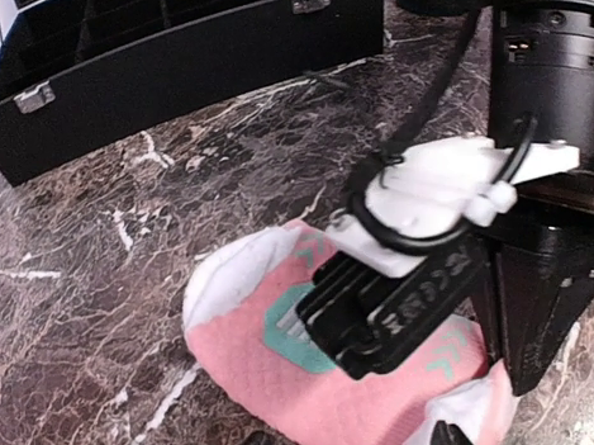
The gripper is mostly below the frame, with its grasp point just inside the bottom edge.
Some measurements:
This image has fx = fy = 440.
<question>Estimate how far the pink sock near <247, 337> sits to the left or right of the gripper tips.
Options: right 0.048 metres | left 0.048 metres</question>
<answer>left 0.048 metres</answer>
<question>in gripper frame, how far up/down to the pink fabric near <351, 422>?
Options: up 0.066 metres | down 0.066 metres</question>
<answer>down 0.066 metres</answer>
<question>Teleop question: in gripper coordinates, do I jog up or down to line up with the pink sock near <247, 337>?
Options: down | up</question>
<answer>down</answer>
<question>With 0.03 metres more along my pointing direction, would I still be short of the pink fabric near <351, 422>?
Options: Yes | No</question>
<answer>Yes</answer>
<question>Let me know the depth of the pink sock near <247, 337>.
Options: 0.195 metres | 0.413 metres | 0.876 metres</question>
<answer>0.195 metres</answer>
